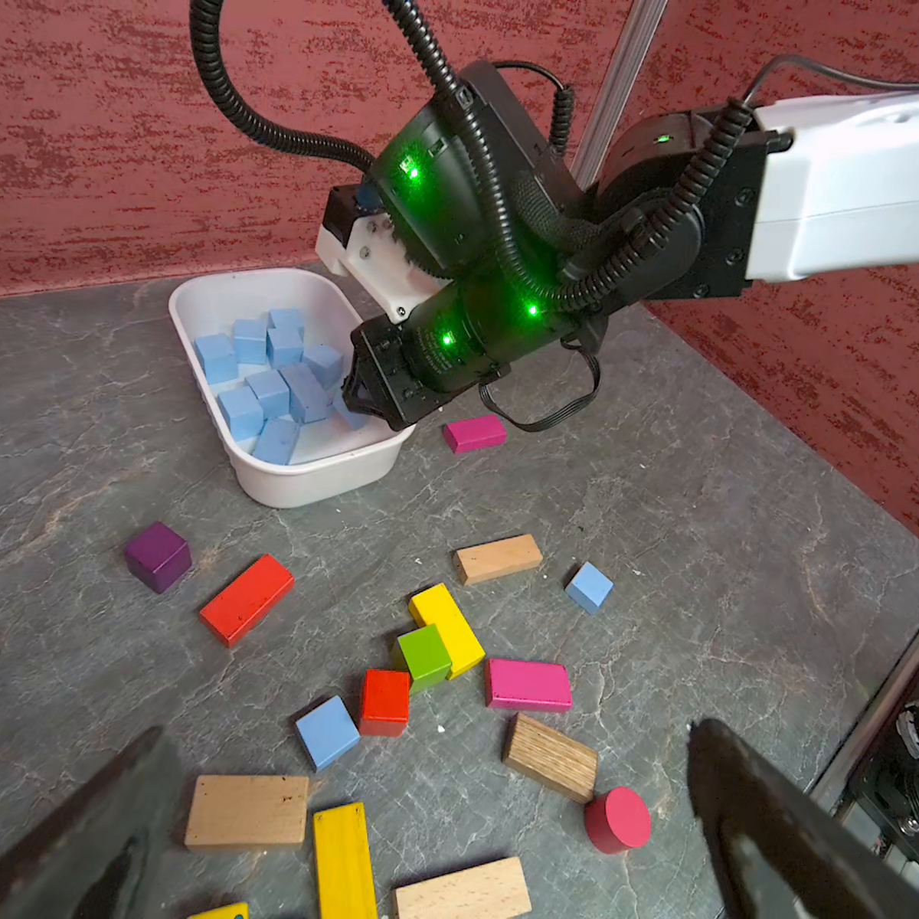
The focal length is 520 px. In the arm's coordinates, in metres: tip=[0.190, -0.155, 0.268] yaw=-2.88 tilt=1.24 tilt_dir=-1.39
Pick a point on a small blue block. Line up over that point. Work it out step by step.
Small blue block: at (328, 732)
Going straight down, the gripper lands at: (326, 896)
Offset right in the image: about -0.009 m
Offset up in the image: about 0.075 m
Image right, in the arm's axes = (cos(yaw), sin(yaw)) = (cos(-2.88), sin(-2.88)) = (-0.966, -0.259)
Image up, in the arm's axes = (-sin(yaw), cos(yaw)) = (0.259, -0.966)
Move = offset right * image right + offset up * image up = -0.009 * (-0.966, -0.259) + 0.075 * (0.259, -0.966) = (0.028, -0.070) m
New position = tip + move = (0.190, -0.155) + (0.028, -0.070) = (0.218, -0.225) m
Distance to move = sqrt(0.028^2 + (-0.070)^2) = 0.075 m
Lined up to begin with (within 0.02 m)? 0.075 >= 0.02, so no
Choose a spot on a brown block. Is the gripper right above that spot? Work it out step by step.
Brown block: at (548, 757)
Going straight down, the gripper lands at: (326, 896)
Offset right in the image: about 0.136 m
Offset up in the image: about 0.070 m
Image right, in the arm's axes = (cos(yaw), sin(yaw)) = (cos(-2.88), sin(-2.88)) = (-0.966, -0.259)
Image up, in the arm's axes = (-sin(yaw), cos(yaw)) = (0.259, -0.966)
Move = offset right * image right + offset up * image up = 0.136 * (-0.966, -0.259) + 0.070 * (0.259, -0.966) = (-0.113, -0.103) m
New position = tip + move = (0.190, -0.155) + (-0.113, -0.103) = (0.077, -0.258) m
Distance to move = sqrt((-0.113)^2 + (-0.103)^2) = 0.153 m
Lined up (within 0.02 m)? 0.153 >= 0.02, so no
